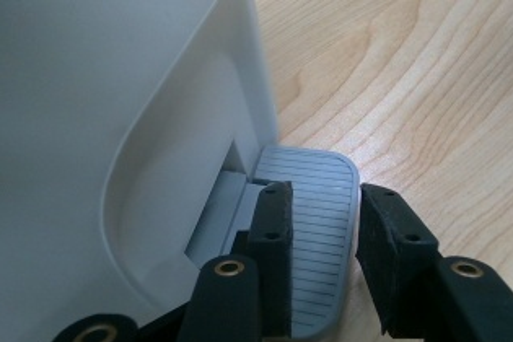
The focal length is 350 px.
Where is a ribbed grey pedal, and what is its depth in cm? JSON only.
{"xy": [321, 175], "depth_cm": 11.9}
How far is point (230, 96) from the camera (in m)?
0.10
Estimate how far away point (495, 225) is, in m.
0.12
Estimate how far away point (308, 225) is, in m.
0.10
